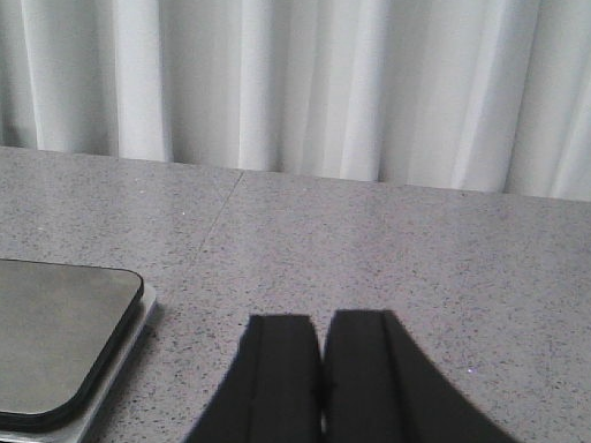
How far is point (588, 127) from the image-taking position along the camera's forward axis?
0.657m

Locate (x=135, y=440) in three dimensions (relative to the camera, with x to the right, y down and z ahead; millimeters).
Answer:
(-93, 126, 339)

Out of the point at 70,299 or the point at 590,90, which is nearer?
the point at 70,299

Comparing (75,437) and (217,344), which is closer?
(75,437)

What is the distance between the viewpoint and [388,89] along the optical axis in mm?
679

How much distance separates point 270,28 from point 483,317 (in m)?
0.394

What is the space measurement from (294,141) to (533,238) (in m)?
0.308

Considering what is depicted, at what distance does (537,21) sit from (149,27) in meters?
0.442

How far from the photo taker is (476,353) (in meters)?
0.423

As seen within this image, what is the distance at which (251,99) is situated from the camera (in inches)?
26.99

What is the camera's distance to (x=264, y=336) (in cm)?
10.1

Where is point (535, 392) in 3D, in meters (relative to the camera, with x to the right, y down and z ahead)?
(0.163, 0.116, 0.389)

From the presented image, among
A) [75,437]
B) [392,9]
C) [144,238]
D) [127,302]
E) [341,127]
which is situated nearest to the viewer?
[75,437]

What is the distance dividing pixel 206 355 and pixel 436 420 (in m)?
0.348

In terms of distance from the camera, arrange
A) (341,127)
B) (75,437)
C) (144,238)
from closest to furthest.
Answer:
(75,437) < (144,238) < (341,127)

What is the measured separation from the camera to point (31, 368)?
13.23 inches

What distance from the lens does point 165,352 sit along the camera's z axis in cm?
40.7

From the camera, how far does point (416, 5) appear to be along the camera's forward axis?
638 millimetres

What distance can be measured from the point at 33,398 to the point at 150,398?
2.90 inches

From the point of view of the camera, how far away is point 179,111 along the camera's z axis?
0.714m

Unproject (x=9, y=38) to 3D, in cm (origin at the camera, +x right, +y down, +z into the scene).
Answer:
(-35.5, -22.7, 71.2)

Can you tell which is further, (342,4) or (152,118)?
(152,118)

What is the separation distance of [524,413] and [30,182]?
0.551 m
